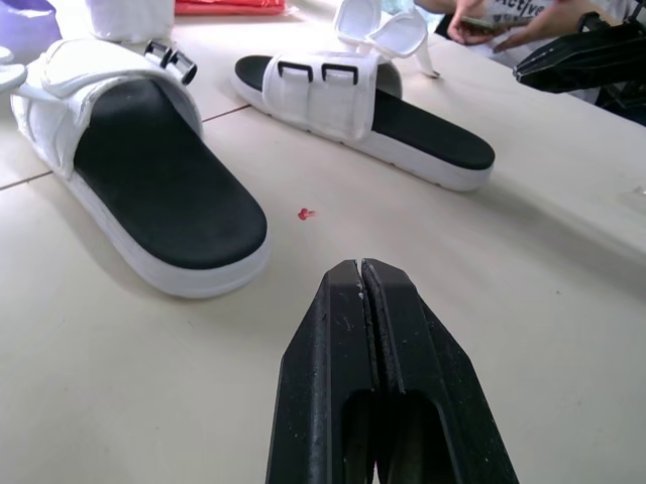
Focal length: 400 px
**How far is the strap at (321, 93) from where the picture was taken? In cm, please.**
Roughly 30.1 cm.

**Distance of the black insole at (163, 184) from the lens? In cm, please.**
Roughly 21.5 cm.

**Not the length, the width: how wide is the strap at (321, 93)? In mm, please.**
Roughly 59 mm.

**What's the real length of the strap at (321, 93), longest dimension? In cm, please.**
Roughly 9.1 cm.

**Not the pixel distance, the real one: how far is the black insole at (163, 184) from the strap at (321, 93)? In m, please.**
Roughly 0.146 m.

